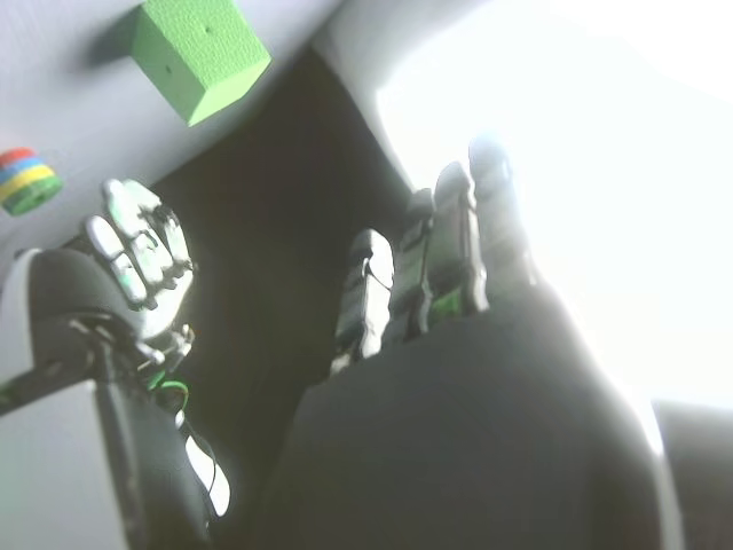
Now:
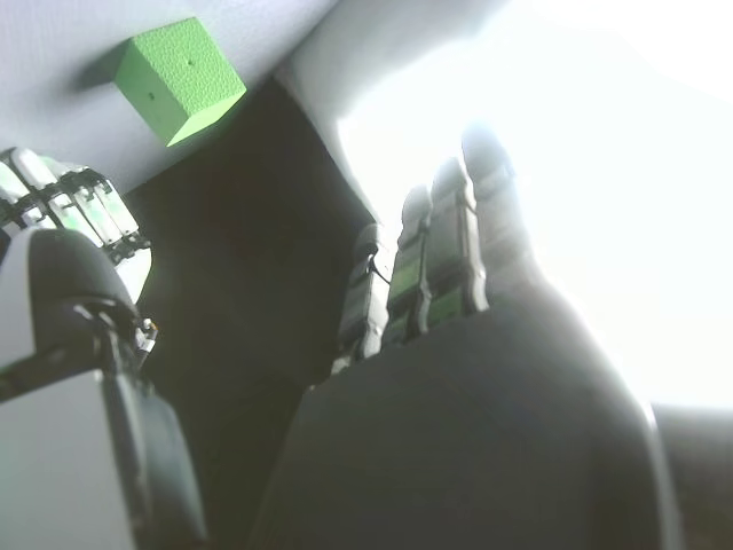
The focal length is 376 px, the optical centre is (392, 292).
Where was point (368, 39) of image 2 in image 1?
out of view
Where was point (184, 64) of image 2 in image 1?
[201, 32]
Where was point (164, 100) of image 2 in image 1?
[180, 74]
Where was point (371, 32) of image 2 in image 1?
out of view
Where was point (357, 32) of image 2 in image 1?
out of view
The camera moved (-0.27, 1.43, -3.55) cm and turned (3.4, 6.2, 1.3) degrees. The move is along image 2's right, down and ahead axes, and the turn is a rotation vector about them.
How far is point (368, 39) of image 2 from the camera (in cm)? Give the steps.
Match in image 1: out of view, so can't triangulate
Estimated depth ≈ 48.1 cm
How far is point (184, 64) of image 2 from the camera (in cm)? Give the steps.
Match in image 1: (201, 32)
Lens distortion: small
Corrected for the turn = (201, 32) rotated by (-3.4, -6.2, -1.3) degrees = (150, 54)
Parallax in x = 150 − 184 = -34 px
Pixels from centre = 150 − 392 = -242 px
Depth = (focal length × move right − pixels from centre × move ahead) ÷ parallax = (376 × (-0.27) − (-242) × (-3.55)) ÷ (-34) = (-101.52 − 859.1) ÷ (-34) = -960.62 ÷ (-34) = 28.3 cm
